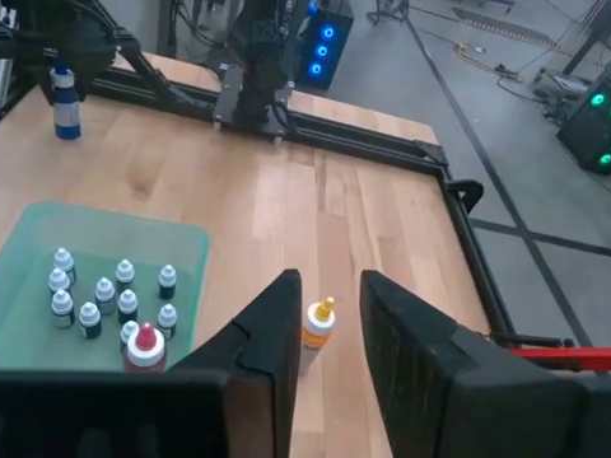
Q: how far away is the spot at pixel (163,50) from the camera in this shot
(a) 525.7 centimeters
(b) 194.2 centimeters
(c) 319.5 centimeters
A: (b) 194.2 centimeters
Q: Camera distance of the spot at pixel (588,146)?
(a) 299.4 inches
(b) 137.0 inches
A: (b) 137.0 inches
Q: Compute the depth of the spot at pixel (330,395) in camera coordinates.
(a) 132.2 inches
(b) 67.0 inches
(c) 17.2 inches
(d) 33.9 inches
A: (c) 17.2 inches
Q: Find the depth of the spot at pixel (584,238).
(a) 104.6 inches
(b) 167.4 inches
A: (a) 104.6 inches
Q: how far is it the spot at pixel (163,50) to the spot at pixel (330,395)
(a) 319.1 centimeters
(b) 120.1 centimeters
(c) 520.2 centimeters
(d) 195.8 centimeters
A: (d) 195.8 centimeters
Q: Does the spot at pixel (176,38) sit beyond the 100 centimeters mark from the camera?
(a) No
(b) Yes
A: (b) Yes
